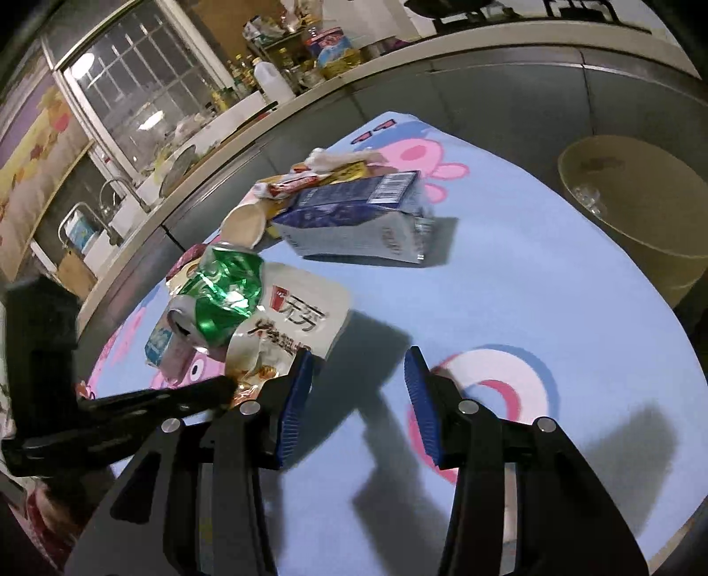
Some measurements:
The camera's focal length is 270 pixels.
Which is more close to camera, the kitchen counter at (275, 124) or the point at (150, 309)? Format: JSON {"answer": "point at (150, 309)"}
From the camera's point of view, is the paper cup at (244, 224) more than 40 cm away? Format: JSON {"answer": false}
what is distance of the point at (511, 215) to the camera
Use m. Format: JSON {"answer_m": 0.156}
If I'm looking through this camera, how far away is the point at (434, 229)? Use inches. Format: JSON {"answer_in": 7.4}
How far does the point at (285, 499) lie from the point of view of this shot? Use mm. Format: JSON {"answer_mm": 119}
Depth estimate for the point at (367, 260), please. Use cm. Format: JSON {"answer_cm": 20.1}
